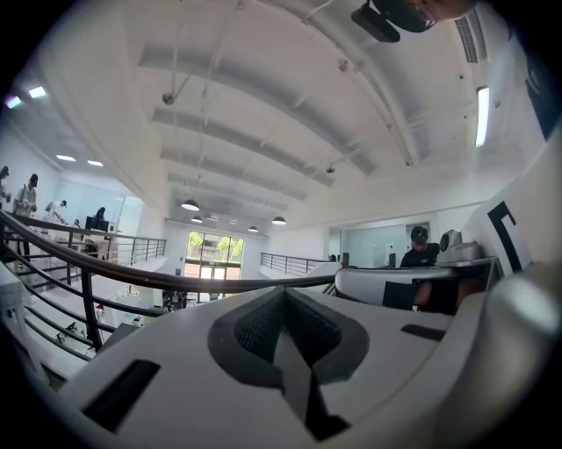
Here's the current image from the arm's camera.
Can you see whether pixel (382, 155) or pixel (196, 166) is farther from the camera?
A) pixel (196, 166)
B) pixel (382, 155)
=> A
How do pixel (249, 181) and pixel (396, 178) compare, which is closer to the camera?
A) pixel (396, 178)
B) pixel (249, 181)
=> A
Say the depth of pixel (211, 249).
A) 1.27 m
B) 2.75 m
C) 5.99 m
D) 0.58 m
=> C
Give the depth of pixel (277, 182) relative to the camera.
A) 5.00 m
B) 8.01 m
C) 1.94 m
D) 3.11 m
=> A
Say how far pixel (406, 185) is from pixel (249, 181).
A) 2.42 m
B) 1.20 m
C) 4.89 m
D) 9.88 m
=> C
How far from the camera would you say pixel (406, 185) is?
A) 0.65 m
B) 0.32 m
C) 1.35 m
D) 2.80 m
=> D
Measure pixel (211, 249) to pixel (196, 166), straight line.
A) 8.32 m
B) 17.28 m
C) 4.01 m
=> C
